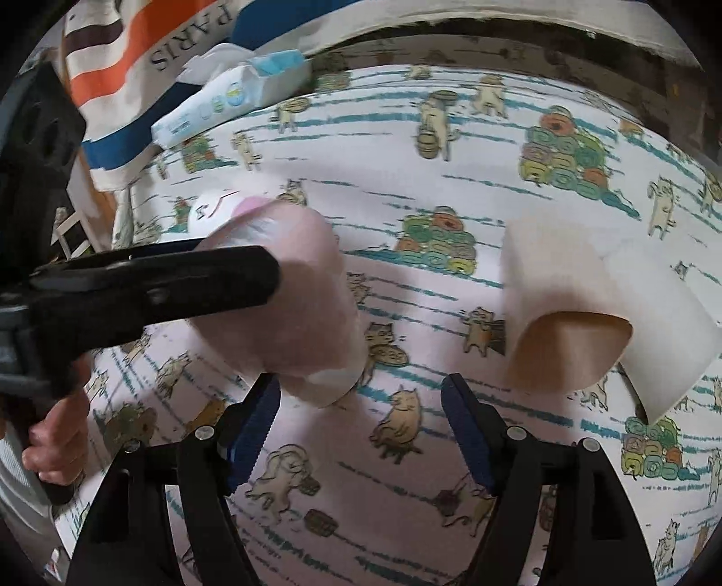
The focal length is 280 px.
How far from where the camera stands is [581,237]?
0.453 ft

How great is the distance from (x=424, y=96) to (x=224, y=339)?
200mm

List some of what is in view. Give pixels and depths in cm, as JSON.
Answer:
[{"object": "cup", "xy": [307, 307], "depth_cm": 10.3}]

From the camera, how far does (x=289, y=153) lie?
0.750 ft

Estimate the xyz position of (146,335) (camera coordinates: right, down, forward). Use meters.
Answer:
(-0.221, 0.032, 0.222)

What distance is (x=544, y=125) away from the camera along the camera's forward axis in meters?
0.129

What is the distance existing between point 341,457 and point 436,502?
2.19 inches

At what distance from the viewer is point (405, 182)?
0.680 ft

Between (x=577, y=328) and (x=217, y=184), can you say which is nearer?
(x=577, y=328)

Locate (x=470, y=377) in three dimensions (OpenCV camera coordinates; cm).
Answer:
(6.6, 4.4, 15.5)

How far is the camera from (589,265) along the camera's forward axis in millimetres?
114

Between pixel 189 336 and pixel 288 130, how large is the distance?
207mm

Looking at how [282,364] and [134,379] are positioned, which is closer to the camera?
[282,364]

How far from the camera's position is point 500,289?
0.204 metres

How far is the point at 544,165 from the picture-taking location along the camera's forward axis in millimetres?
147

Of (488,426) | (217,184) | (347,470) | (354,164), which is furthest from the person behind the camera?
(217,184)

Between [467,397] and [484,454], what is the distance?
0.027 meters

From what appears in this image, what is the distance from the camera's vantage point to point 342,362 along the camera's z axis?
0.131m
